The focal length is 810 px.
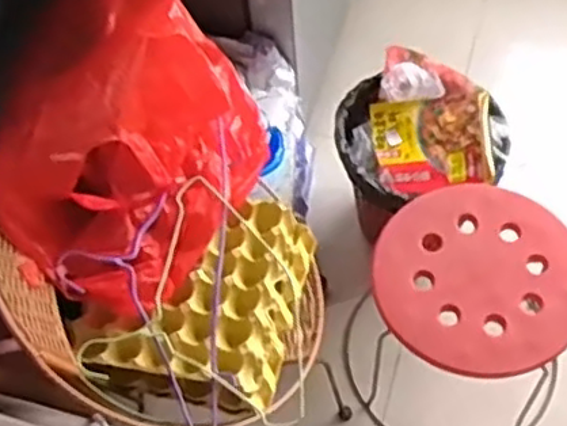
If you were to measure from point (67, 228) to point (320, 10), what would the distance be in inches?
38.65

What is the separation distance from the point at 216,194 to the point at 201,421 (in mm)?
318

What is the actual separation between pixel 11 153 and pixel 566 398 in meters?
0.962

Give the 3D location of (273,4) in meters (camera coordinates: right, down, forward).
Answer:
(-0.017, -0.361, 1.420)

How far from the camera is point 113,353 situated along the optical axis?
1100 millimetres

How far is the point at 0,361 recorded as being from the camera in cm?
110.0

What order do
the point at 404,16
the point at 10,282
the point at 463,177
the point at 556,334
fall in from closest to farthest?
the point at 10,282, the point at 556,334, the point at 463,177, the point at 404,16

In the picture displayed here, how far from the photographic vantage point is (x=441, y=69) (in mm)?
1456

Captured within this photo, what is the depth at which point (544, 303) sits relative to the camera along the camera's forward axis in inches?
45.80

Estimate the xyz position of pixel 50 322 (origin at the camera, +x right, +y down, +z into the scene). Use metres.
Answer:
(-0.293, 0.138, 1.033)

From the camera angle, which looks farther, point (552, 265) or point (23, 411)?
point (552, 265)

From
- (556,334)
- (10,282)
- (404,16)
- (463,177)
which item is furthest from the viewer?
(404,16)

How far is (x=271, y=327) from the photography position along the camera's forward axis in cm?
112.9

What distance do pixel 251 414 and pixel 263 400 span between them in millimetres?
29

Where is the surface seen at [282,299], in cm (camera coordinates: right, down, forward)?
(-0.1, 12.4, 116.4)

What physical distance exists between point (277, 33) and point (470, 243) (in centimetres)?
51.8

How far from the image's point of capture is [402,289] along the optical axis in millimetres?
1182

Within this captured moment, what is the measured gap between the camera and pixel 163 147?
3.554ft

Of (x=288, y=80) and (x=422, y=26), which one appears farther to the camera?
(x=422, y=26)

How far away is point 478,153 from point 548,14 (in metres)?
0.987

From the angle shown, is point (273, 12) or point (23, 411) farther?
point (273, 12)

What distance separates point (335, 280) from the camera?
5.145 feet

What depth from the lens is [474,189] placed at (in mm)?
1289
